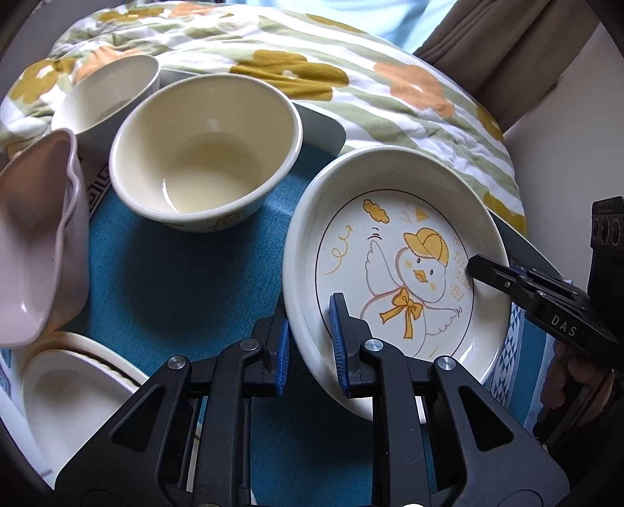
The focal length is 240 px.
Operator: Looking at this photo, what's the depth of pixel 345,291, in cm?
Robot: 13.1cm, roughly.
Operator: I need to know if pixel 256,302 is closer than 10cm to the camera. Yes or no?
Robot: no
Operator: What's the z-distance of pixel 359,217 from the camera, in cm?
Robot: About 14.9cm.
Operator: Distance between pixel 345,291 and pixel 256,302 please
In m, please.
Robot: Close to 0.056m.
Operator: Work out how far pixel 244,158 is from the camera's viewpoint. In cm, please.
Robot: Estimated at 16.0cm.
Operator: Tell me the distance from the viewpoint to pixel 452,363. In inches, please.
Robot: 2.5in from the camera.
